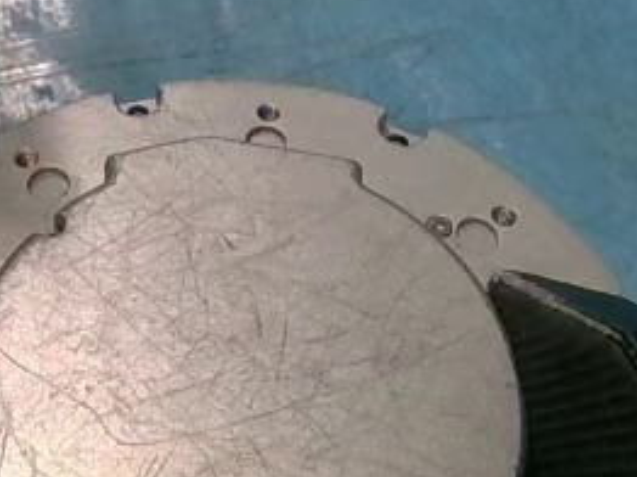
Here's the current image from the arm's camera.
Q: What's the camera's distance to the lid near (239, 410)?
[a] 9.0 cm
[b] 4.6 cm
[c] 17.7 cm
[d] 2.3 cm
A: a
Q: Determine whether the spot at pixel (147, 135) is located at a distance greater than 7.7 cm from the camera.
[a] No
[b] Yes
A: b
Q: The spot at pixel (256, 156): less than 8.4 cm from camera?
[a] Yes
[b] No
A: b
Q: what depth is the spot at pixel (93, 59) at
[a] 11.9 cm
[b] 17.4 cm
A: b
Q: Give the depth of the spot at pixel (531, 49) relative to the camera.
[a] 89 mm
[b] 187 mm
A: b
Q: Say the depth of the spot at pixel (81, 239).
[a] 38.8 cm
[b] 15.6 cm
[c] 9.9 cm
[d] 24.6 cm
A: c
